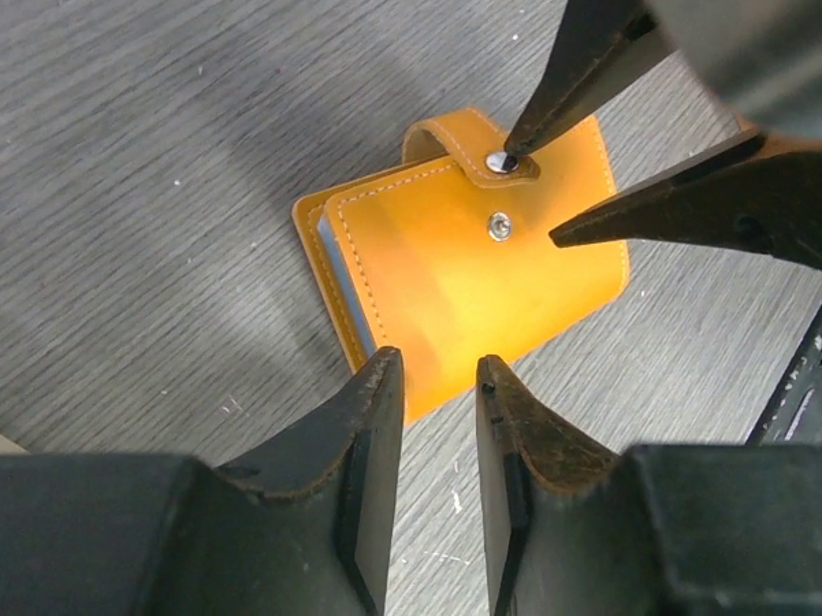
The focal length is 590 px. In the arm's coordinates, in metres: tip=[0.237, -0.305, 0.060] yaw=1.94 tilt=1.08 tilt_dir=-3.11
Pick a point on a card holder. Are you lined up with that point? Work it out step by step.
Card holder: pixel (439, 290)
Spot straight below the gripper: (362, 360)
Gap right in the picture: about 0.011 m
Gap up in the picture: about 0.019 m
Picture right, in the arm's axes = (cos(yaw), sin(yaw)) = (cos(1.94), sin(1.94)) = (-0.361, 0.933)
Picture up, in the arm's axes = (-sin(yaw), cos(yaw)) = (-0.933, -0.361)
Move = gap right * picture right + gap up * picture up = 0.011 * (-0.361, 0.933) + 0.019 * (-0.933, -0.361) = (-0.022, 0.003) m
New position = tip + move = (0.237, -0.305) + (-0.022, 0.003) = (0.215, -0.302) m
Length of the move = sqrt((-0.022)^2 + 0.003^2) = 0.022 m
Lined up (within 0.02 m)? 0.022 >= 0.02, so no
